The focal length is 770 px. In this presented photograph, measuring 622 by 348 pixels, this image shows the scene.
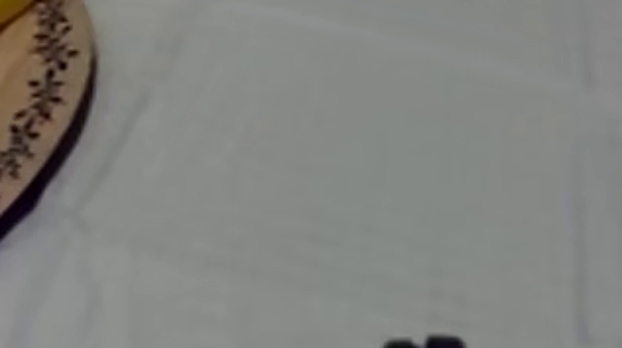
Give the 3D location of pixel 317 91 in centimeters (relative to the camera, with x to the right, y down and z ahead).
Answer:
(0.3, -4.2, 39.3)

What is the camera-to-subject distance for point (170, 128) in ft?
1.19

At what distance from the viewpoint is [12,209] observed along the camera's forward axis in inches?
12.06

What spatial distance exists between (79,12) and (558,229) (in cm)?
27.3

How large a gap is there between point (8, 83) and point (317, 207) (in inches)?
6.53

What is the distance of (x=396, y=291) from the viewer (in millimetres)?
313

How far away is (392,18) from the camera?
1.459ft

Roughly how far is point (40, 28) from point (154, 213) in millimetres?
136

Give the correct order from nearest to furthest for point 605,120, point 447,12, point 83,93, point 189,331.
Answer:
point 189,331 → point 83,93 → point 605,120 → point 447,12

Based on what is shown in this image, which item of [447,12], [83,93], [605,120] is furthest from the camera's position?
[447,12]

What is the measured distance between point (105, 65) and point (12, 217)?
109 mm

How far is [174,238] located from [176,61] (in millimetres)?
115

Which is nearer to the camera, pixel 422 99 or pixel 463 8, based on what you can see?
pixel 422 99

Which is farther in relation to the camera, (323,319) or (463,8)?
(463,8)

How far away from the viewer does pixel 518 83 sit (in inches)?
16.46

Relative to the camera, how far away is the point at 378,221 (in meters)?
0.34

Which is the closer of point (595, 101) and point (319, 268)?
point (319, 268)

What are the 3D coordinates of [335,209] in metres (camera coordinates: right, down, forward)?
(0.011, 0.016, 0.340)

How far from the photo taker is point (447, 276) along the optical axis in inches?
12.64

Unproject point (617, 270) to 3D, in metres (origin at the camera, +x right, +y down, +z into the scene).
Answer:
(0.142, 0.045, 0.335)

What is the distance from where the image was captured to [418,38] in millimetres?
435

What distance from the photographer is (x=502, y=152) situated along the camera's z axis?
0.38 m

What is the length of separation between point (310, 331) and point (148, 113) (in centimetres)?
14.0
